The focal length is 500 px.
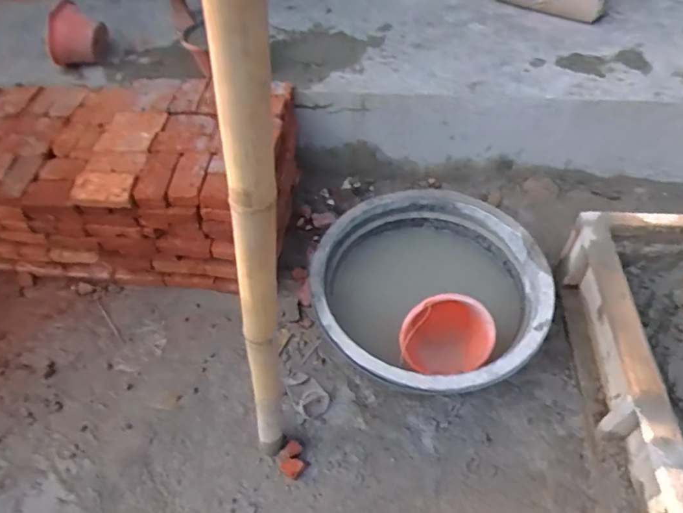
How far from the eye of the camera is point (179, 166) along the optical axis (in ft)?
5.685

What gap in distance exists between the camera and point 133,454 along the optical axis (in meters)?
1.532

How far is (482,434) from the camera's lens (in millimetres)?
1539

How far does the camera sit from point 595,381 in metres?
1.529

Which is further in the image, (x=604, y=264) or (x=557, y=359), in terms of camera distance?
(x=557, y=359)

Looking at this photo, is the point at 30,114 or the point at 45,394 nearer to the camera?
the point at 45,394

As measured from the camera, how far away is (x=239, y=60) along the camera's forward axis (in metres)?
0.536

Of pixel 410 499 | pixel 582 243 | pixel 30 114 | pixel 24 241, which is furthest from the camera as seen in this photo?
pixel 30 114

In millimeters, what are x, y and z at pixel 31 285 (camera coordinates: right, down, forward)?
(-1201, 112, 1890)

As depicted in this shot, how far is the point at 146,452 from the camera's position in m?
1.538

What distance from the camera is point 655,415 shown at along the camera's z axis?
1.165 metres

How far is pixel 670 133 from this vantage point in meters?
1.993

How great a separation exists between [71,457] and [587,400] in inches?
61.49

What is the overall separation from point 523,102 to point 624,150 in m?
0.457

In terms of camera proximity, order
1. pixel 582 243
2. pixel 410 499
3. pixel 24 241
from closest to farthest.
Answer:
pixel 410 499 < pixel 582 243 < pixel 24 241

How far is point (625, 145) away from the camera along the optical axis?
2.054 metres

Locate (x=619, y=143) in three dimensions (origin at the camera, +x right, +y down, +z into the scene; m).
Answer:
(1.087, -0.444, 2.045)

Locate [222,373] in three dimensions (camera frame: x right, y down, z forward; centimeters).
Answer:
(-40.8, 40.1, 170.8)

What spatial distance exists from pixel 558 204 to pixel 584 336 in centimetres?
74.0

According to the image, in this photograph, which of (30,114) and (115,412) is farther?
(30,114)

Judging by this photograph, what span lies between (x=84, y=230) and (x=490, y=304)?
4.823 ft

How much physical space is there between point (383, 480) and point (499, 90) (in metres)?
1.465

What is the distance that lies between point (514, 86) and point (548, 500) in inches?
57.19
